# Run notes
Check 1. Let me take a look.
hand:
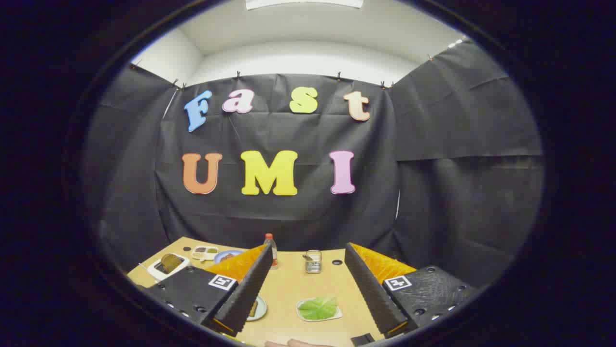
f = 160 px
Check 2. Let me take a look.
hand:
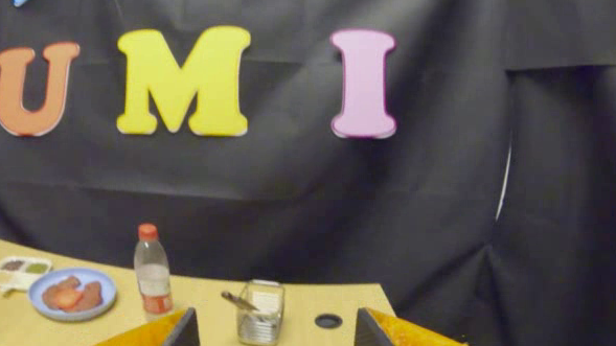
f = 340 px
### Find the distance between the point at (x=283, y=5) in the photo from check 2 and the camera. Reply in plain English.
The estimated depth of the point at (x=283, y=5) in the photo from check 2 from the camera is 75.9 centimetres.

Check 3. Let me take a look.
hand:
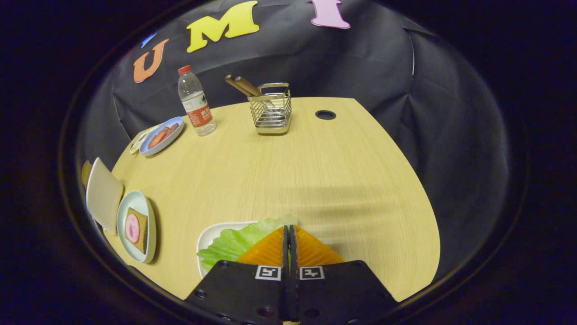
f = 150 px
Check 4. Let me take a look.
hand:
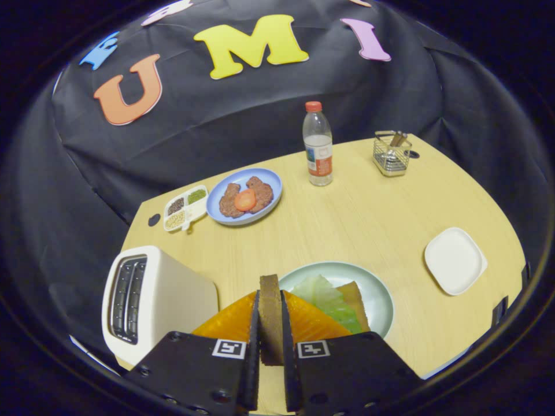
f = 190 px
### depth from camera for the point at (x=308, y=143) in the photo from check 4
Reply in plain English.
The range from the camera to the point at (x=308, y=143) in the photo from check 4 is 37.4 centimetres.

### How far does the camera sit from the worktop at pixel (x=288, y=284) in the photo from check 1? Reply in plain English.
Looking through the camera, the worktop at pixel (x=288, y=284) in the photo from check 1 is about 48.1 centimetres away.

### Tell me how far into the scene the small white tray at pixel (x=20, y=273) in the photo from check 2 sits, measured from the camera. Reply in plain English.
The small white tray at pixel (x=20, y=273) in the photo from check 2 is at a depth of 54.5 centimetres.

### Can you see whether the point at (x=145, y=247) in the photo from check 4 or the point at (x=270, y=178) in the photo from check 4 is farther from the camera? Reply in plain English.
Of the two, the point at (x=145, y=247) in the photo from check 4 and the point at (x=270, y=178) in the photo from check 4, the farther is the point at (x=270, y=178) in the photo from check 4.

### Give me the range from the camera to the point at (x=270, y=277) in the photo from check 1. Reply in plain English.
The range from the camera to the point at (x=270, y=277) in the photo from check 1 is 53.1 centimetres.

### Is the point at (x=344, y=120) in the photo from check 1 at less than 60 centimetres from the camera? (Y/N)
N.

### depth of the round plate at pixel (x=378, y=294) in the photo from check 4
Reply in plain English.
The photo places the round plate at pixel (x=378, y=294) in the photo from check 4 at a depth of 21.7 centimetres.

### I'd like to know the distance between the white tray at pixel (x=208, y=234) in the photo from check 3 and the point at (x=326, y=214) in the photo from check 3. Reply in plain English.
Going straight from the white tray at pixel (x=208, y=234) in the photo from check 3 to the point at (x=326, y=214) in the photo from check 3 covers 16.3 centimetres.

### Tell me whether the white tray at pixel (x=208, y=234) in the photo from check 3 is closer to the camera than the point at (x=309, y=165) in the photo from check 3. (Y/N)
Y.

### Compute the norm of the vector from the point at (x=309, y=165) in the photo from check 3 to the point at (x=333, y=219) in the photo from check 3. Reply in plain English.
Measured point to point, the point at (x=309, y=165) in the photo from check 3 and the point at (x=333, y=219) in the photo from check 3 are 11.1 centimetres apart.

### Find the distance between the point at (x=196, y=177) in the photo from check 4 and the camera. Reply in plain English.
Looking through the camera, the point at (x=196, y=177) in the photo from check 4 is about 72.1 centimetres away.

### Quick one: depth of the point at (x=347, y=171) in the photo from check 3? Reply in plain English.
The depth at the point at (x=347, y=171) in the photo from check 3 is 23.2 centimetres.

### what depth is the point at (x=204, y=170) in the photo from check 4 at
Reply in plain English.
The range from the camera to the point at (x=204, y=170) in the photo from check 4 is 70.8 centimetres.

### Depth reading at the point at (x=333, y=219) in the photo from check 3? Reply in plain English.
The camera is separated from the point at (x=333, y=219) in the photo from check 3 by 17.2 centimetres.

